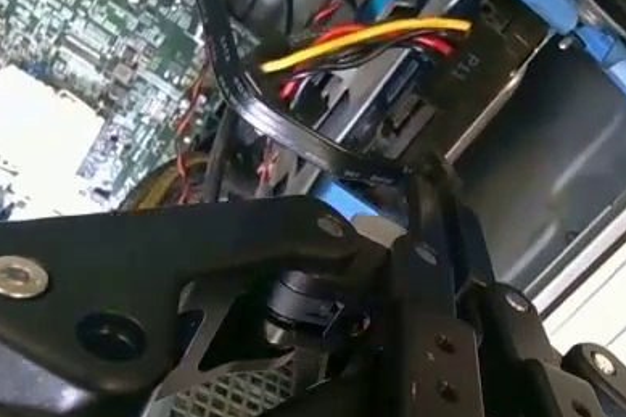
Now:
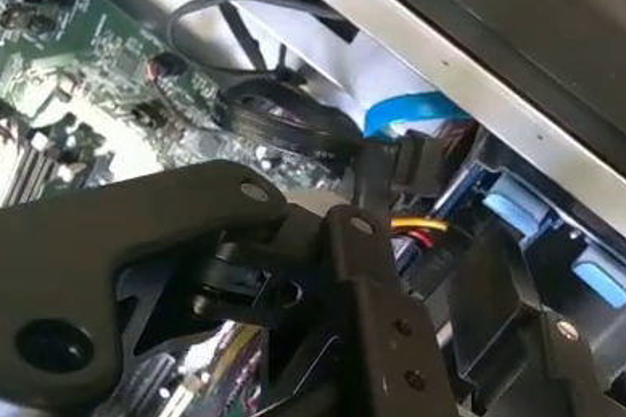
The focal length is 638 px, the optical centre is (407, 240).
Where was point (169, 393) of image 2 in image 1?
hidden
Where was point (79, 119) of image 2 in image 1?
out of view
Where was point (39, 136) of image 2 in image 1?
out of view
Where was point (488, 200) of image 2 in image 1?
out of view
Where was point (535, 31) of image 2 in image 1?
out of view
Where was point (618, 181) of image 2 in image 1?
out of view
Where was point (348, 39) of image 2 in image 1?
out of view
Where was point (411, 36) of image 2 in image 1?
out of view
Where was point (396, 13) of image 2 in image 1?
out of view
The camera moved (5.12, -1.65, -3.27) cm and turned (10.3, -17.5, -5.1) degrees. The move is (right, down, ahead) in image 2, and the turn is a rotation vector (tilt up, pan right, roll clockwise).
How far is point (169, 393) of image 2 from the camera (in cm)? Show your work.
Same point in image 1: hidden, so can't triangulate
Estimated depth ~ 39.0 cm
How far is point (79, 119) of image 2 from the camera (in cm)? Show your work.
Same point in image 1: out of view, so can't triangulate
Estimated depth ~ 34.7 cm
